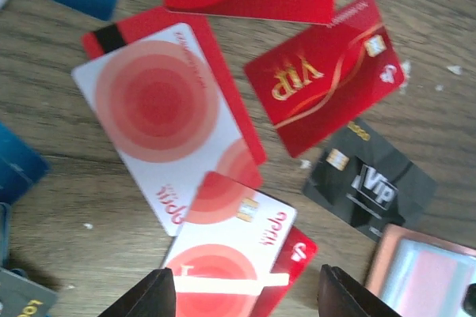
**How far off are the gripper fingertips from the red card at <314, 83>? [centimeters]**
Roughly 11.3 centimeters.

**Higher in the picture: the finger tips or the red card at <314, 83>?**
In the picture, the red card at <314, 83> appears higher than the finger tips.

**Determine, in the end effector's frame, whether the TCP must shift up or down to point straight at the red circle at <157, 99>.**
Move the gripper up.

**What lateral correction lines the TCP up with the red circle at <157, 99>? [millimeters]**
41 millimeters left, approximately.

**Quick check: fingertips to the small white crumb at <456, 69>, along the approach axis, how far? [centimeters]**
Looks like 13.0 centimeters.

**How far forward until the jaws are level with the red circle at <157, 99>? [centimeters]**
7.0 centimeters forward.

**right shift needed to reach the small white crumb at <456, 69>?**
Yes

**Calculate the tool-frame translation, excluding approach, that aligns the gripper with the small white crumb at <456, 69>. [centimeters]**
You'd move 13.1 centimeters right and 5.0 centimeters up.

